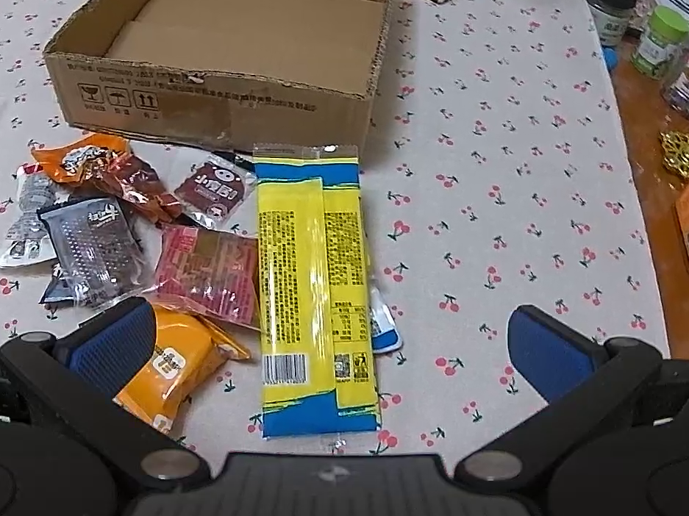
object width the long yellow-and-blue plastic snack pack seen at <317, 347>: 63 mm
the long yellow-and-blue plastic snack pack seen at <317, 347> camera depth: 302 mm
